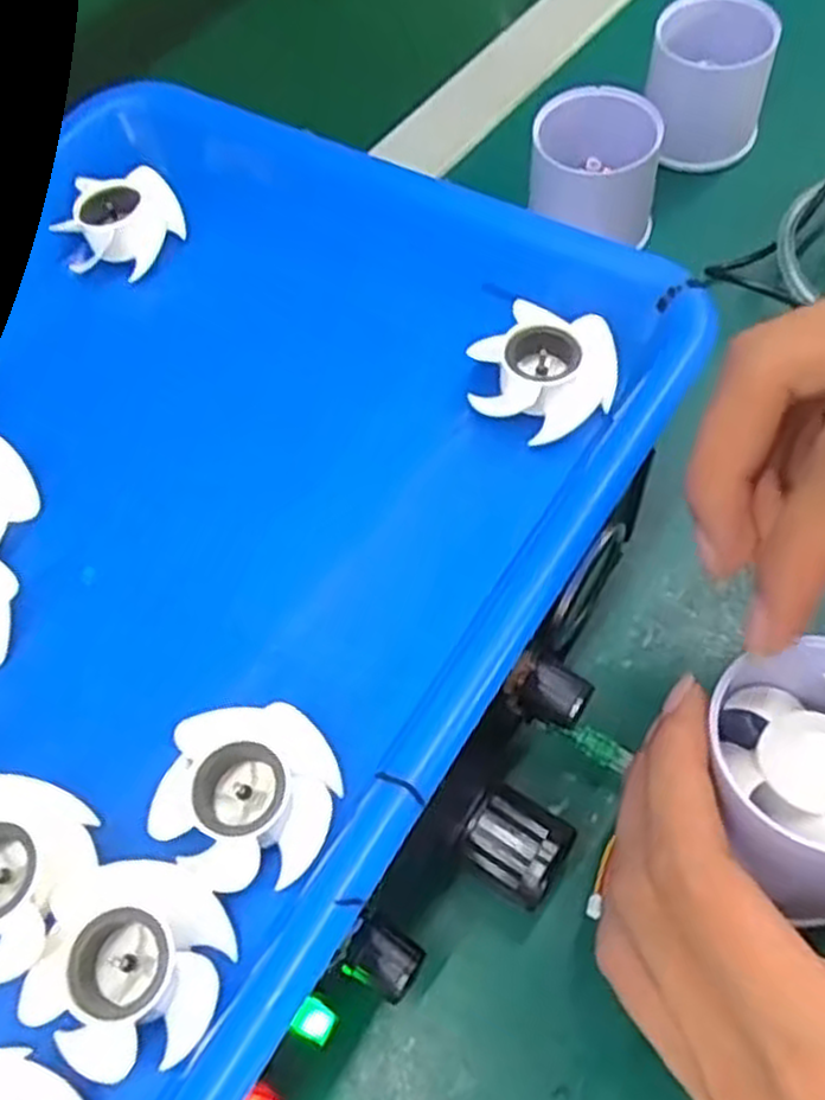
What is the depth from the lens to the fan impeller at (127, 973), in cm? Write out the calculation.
Edge pixels: (117, 862), (117, 1083)
Actual size across the view: about 5.0 cm
Size in the image = 1083 - 862 = 221 px
Focal length: about 880 px
Distance = focal length * actual size / size in the image = 880 * 5.0 / 221 = 19.9 cm
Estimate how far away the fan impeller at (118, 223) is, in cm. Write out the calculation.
Edge pixels: (49, 225), (186, 225)
Actual size across the view: about 5.0 cm
Size in the image = 186 - 49 = 137 px
Distance = focal length * actual size / size in the image = 880 * 5.0 / 137 = 32.1 cm
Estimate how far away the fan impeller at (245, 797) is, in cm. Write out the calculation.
Edge pixels: (152, 797), (343, 797)
Actual size across the view: about 4.7 cm
Size in the image = 343 - 152 = 191 px
Distance = focal length * actual size / size in the image = 880 * 4.7 / 191 = 21.7 cm
